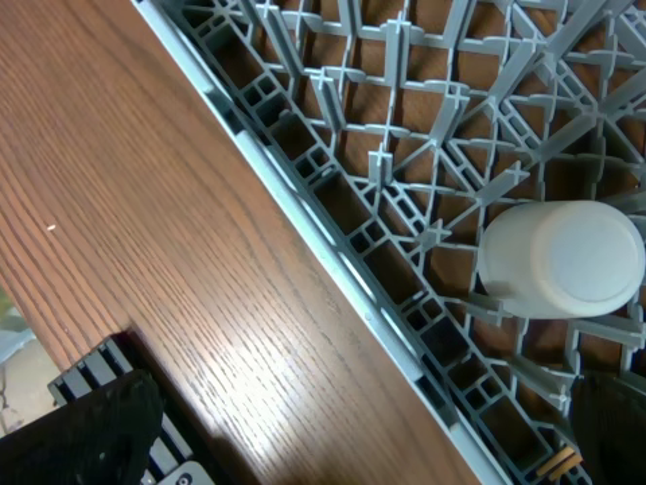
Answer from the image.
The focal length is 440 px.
[request] Identify whichever of the point at x=70, y=82 and the cup at x=560, y=259 lies farther from the camera.
[reply] the point at x=70, y=82
[request] Depth-wise, which is further back, the point at x=458, y=398 or the point at x=618, y=302?
[reply] the point at x=458, y=398
[request] The point at x=261, y=247 is how far from the camera?
[reply] 336 millimetres
